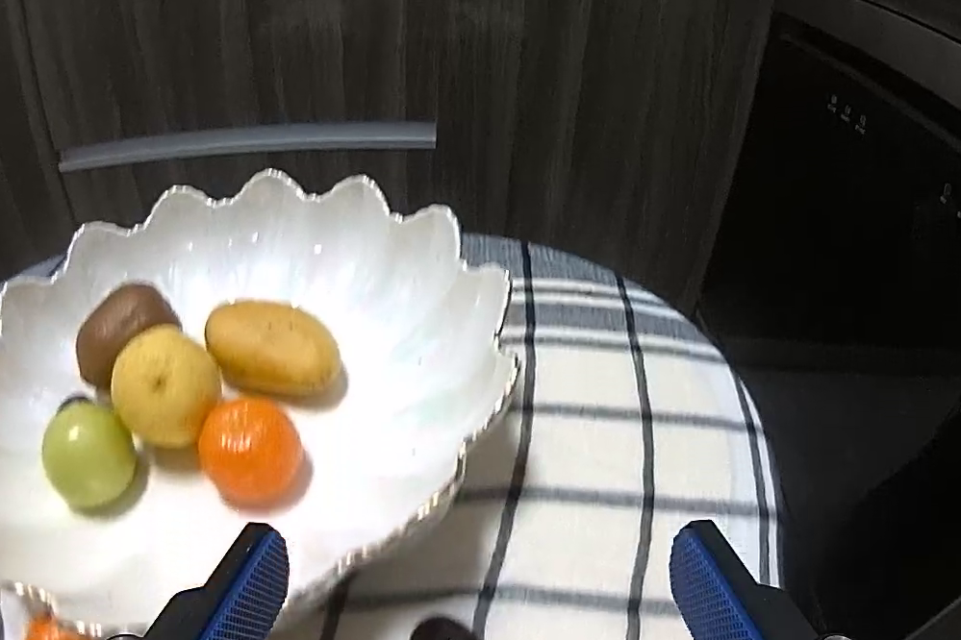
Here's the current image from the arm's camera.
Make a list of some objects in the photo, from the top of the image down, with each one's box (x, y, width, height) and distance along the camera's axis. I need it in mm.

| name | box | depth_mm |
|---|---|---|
| brown kiwi | [75, 283, 105, 106] | 268 |
| yellow pear | [111, 325, 110, 124] | 228 |
| orange tangerine | [197, 396, 107, 110] | 233 |
| green round fruit | [41, 400, 98, 110] | 220 |

